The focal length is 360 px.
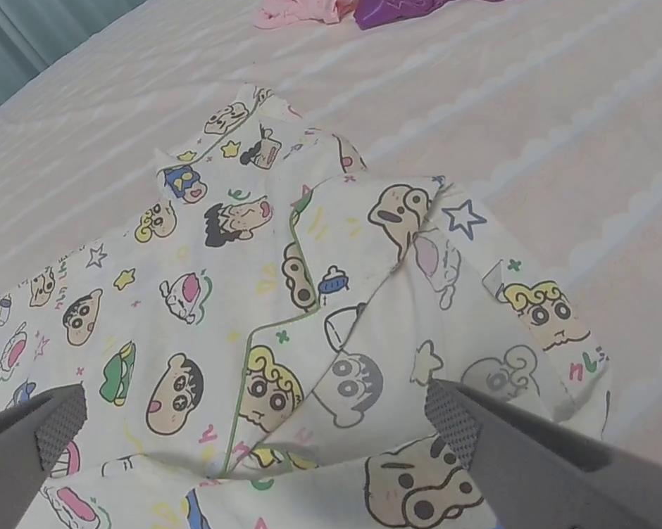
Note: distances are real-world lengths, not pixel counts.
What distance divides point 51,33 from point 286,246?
155.3 cm

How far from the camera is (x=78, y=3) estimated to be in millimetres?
950

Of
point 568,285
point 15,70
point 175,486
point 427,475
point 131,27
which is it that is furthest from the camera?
point 15,70

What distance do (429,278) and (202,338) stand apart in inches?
5.70

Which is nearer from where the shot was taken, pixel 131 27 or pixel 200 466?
pixel 200 466

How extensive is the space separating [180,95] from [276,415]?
0.407 metres

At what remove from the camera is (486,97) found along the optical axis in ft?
0.917

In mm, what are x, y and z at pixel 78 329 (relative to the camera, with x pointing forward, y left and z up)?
(265, 212, -63)

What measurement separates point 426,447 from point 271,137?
246mm

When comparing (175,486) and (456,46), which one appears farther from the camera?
(456,46)

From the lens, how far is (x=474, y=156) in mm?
256

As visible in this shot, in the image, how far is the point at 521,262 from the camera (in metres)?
0.208

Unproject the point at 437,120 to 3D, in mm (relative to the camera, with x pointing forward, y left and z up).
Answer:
(281, -89, 112)

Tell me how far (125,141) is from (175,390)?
349 millimetres

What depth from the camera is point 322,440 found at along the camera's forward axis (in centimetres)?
18.9

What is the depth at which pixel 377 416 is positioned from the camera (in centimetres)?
18.9

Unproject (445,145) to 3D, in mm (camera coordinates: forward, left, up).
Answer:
(267, -89, 87)

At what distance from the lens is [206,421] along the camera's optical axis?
7.83 inches

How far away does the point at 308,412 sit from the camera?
19.8cm

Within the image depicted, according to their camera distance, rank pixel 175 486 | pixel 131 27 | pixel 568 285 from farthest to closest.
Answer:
1. pixel 131 27
2. pixel 568 285
3. pixel 175 486

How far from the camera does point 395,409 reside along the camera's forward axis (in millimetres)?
187

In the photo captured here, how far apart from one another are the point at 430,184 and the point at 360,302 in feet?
0.276

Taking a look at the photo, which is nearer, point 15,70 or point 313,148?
point 313,148
